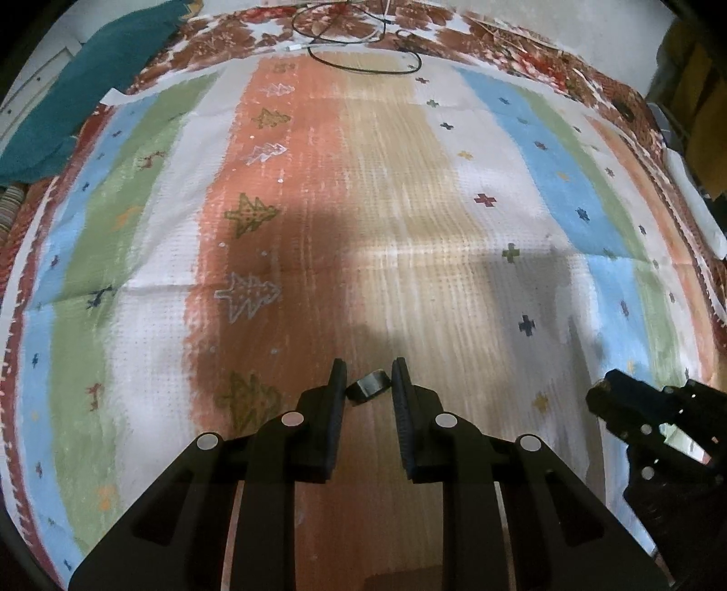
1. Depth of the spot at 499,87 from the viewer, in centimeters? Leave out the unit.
33.3
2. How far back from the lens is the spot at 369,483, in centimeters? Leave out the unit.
13.1
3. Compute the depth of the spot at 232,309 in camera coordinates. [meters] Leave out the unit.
0.159
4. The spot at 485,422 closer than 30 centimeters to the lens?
Yes.
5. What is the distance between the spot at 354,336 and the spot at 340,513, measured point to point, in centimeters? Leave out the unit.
10.6
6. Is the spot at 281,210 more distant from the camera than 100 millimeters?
Yes.
